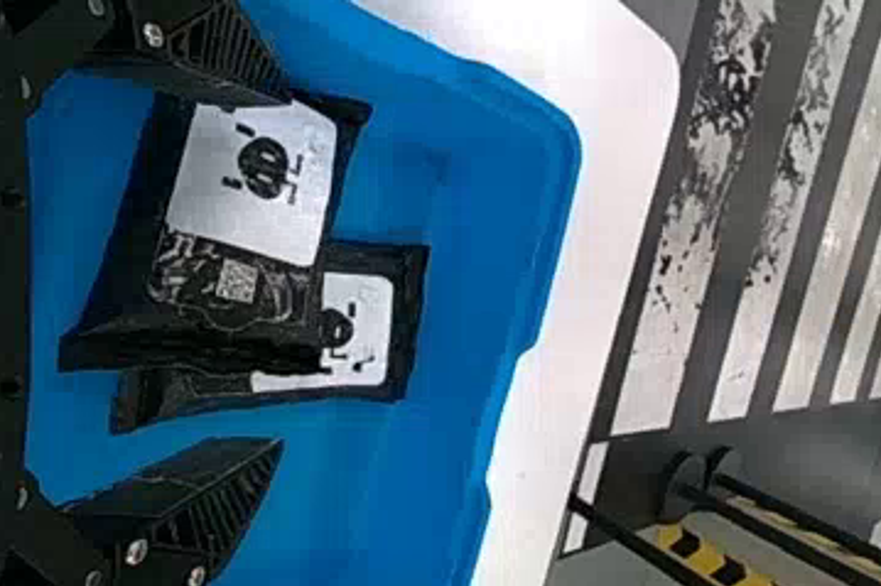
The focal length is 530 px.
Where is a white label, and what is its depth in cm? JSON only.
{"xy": [283, 140], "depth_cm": 20.9}
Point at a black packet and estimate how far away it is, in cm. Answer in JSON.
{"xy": [374, 273], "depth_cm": 27.1}
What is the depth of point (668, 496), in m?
2.239
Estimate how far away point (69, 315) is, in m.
0.207
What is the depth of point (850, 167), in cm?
275.5
